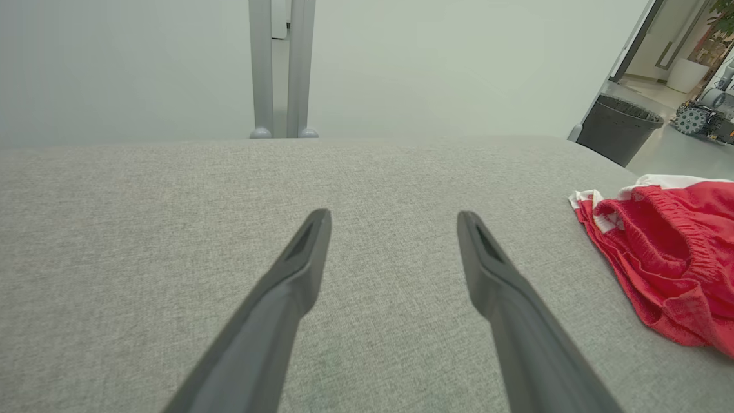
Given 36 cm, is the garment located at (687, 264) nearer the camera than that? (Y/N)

Y

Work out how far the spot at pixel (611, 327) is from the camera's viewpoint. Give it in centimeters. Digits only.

19.0

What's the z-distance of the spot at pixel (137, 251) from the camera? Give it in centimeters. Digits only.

17.8

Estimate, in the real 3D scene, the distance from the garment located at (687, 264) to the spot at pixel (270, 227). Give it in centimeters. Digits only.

28.4

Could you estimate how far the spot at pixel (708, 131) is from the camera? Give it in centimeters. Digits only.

215.8

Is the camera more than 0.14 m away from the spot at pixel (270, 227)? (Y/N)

Y

